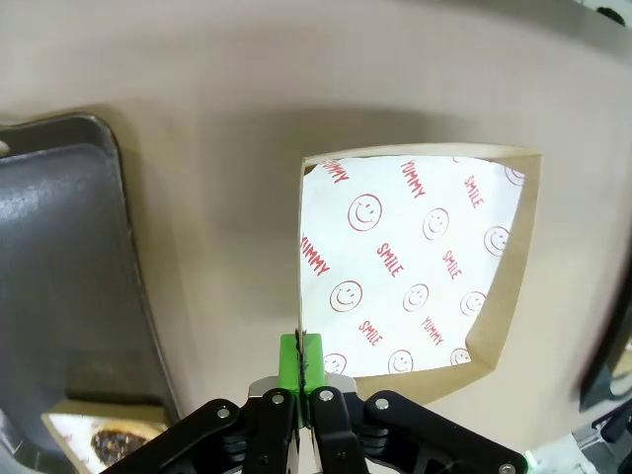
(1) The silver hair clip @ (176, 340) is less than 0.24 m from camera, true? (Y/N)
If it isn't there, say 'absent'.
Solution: absent
(2) How far away does the spot at (78, 88) sit from the point where this was shot?
Solution: About 0.182 m.
(3) Could you tell me how far apart the spot at (38, 74) and the spot at (453, 205) really are?
Solution: About 0.274 m.
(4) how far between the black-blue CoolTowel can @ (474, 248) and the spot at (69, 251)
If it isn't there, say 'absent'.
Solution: absent
